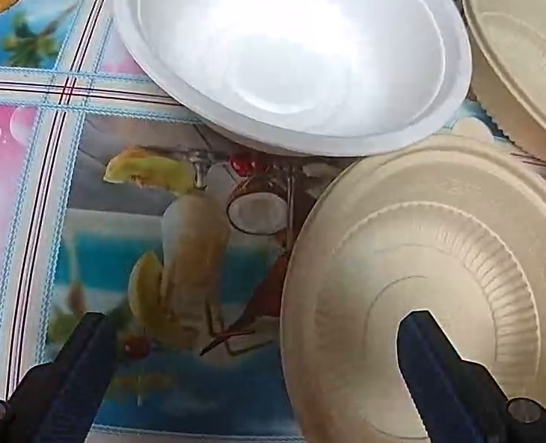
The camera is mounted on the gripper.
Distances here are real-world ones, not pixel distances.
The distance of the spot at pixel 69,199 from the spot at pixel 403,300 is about 14.6 centimetres.
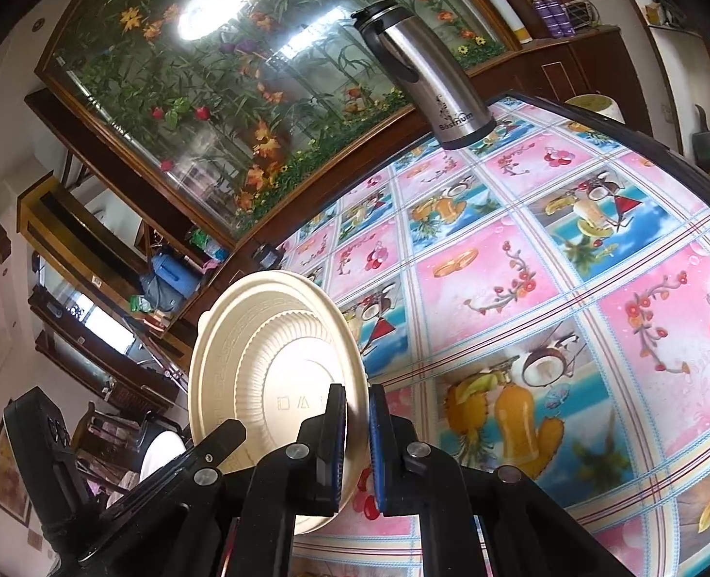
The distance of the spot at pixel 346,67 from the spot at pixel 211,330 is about 136.7 centimetres.
